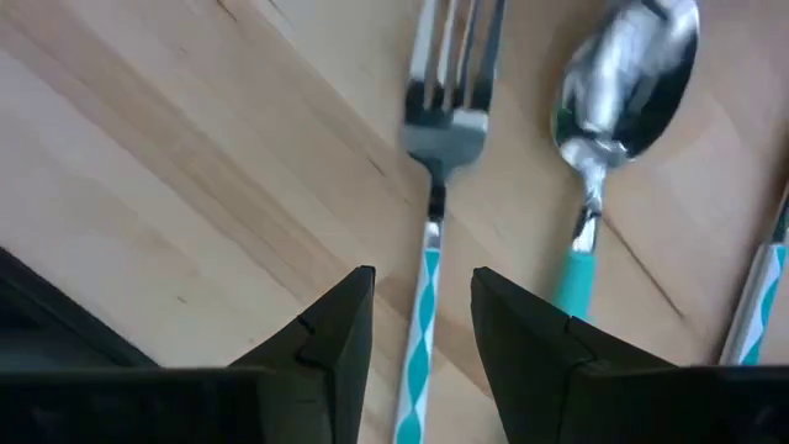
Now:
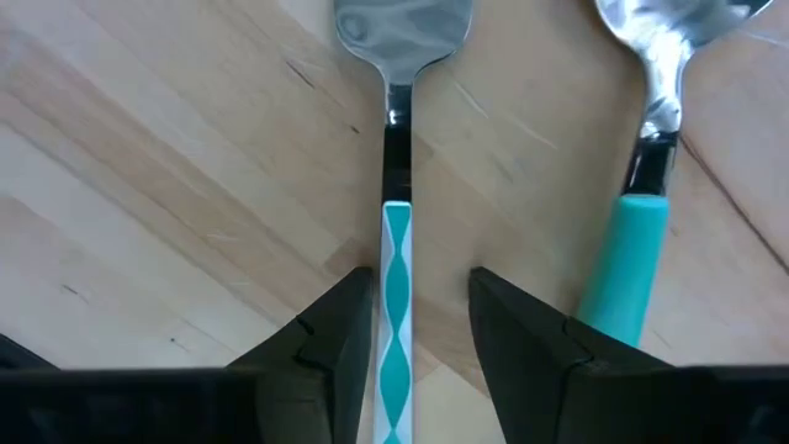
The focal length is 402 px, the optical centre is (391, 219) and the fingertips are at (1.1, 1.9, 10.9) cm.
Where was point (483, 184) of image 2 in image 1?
[486, 242]
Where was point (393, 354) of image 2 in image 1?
[419, 351]
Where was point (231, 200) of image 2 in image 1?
[314, 240]
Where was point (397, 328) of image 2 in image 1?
[424, 333]
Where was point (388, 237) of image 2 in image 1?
[426, 271]
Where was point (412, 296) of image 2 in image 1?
[435, 311]
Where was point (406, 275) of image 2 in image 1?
[433, 296]
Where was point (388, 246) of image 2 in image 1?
[424, 276]
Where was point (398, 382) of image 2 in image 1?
[420, 372]
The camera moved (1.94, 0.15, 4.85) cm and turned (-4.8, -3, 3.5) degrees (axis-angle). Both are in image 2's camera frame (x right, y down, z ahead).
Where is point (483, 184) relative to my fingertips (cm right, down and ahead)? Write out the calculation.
Same point in image 1: (486, 242)
Lens distortion: small
Corrected for the turn = (486, 242) rotated by (4.8, 3, -3.5) degrees = (509, 202)
Disparity in x = 509 − 483 = 26 px
Pixels from centre = 509 − 391 = 118 px
Depth = (focal length × move right − pixels from centre × move ahead) / disparity = (402 × 1.94 − 118 × 4.85) / 26 = (779.88 − 572.3) / 26 = 207.58 / 26 = 8.0 cm
Right of the camera = (x − centre x) × depth / focal length = (483 − 391) × 8.0 / 402 = 1.8 cm
Down from the camera = (y − centre y) × depth / focal length = (184 − 219) × 8.0 / 402 = -0.7 cm
From the fingertips = (right, down, depth) − fingertips = (1.8, -0.7, 8.0) − (1.1, 1.9, 10.9) = (0.7, -2.6, -2.9) cm
Between the fingers? no
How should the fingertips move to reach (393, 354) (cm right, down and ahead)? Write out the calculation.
Same point in image 1: (419, 351)
Lens distortion: small
Corrected for the turn = (419, 351) rotated by (4.8, 3, -3.5) degrees = (446, 313)
Disparity in x = 446 − 393 = 53 px
Pixels from centre = 446 − 391 = 55 px
Depth = (focal length × move right − pixels from centre × move ahead) / disparity = (402 × 1.94 − 55 × 4.85) / 53 = (779.88 − 266.75) / 53 = 513.13 / 53 = 9.7 cm
Right of the camera = (x − centre x) × depth / focal length = (393 − 391) × 9.7 / 402 = 0.0 cm
Down from the camera = (y − centre y) × depth / focal length = (354 − 219) × 9.7 / 402 = 3.3 cm
From the fingertips = (right, down, depth) − fingertips = (0.0, 3.3, 9.7) − (1.1, 1.9, 10.9) = (-1.1, 1.4, -1.2) cm
Between the fingers? yes
